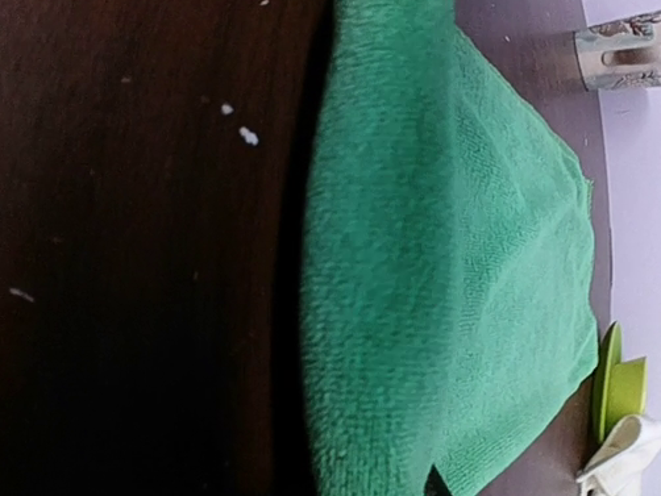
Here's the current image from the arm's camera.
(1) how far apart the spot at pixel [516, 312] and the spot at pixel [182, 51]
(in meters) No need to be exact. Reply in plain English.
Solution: approx 0.14 metres
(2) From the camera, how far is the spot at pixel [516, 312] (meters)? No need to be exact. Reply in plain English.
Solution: 0.15 metres from the camera.
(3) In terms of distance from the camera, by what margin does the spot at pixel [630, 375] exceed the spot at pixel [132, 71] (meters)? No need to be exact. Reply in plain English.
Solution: My estimate is 0.32 metres.
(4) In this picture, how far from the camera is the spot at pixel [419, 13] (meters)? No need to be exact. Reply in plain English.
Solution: Around 0.08 metres.
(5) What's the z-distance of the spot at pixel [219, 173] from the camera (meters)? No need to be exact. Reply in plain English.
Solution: Close to 0.08 metres.
